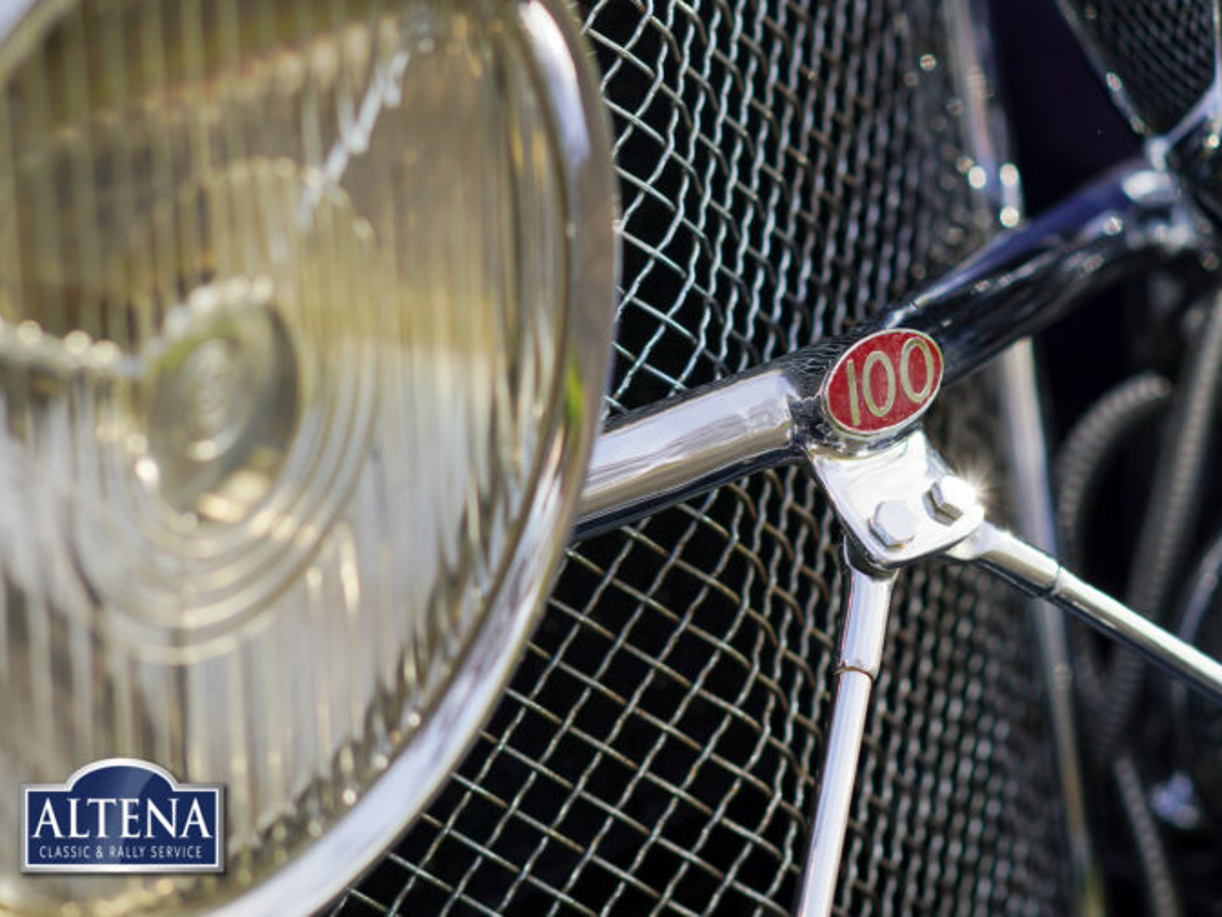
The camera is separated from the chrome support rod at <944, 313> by 102.5 cm.
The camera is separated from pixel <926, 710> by 115.3 cm.
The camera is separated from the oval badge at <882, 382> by 92.1 cm.
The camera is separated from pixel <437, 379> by 81.8 cm.
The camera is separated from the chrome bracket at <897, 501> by 92.4 cm.
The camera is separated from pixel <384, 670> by 81.9 cm.
